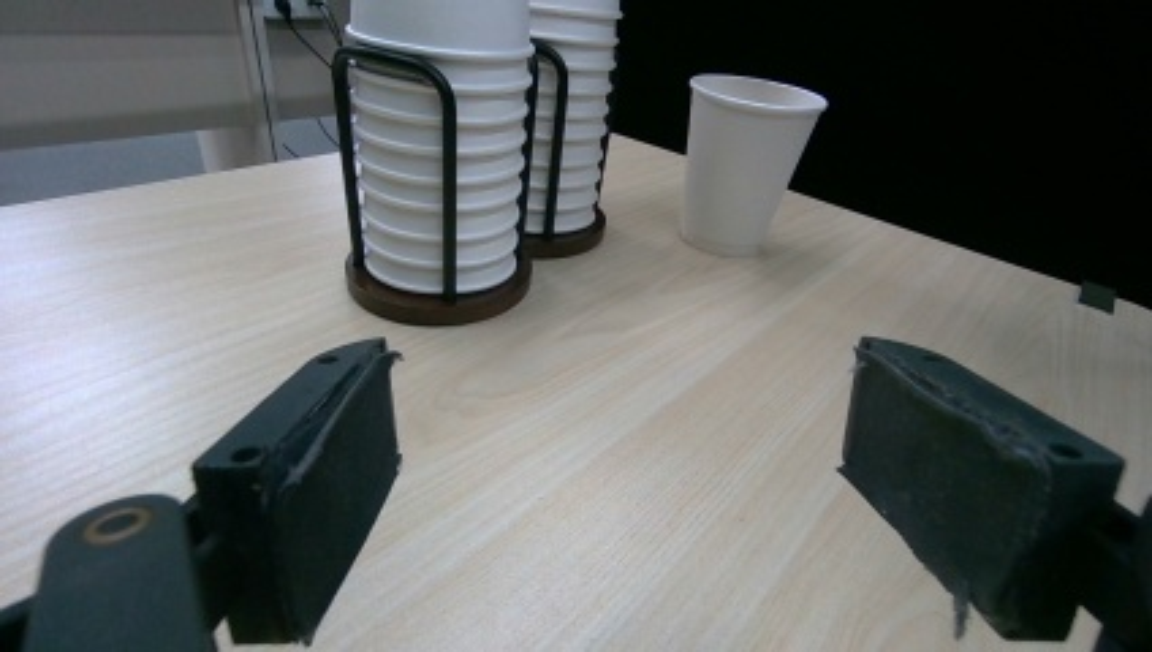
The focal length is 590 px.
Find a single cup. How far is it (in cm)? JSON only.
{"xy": [745, 164], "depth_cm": 37.7}
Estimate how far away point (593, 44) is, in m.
0.325
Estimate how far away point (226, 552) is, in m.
0.065
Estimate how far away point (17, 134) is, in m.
1.007
